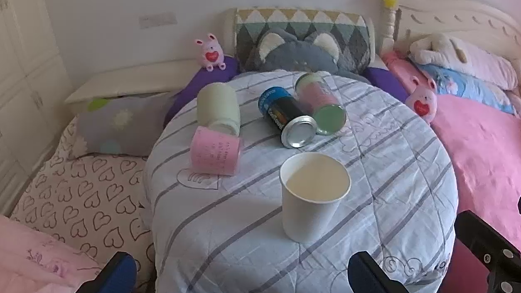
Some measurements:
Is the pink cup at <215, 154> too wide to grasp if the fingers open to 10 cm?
no
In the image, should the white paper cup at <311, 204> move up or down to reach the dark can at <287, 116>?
up
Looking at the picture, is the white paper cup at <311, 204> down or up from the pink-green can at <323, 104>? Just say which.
down
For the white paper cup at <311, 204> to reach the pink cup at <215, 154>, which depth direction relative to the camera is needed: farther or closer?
farther
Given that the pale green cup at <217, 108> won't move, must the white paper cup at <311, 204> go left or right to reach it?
left
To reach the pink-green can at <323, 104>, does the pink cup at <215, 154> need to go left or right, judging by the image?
right
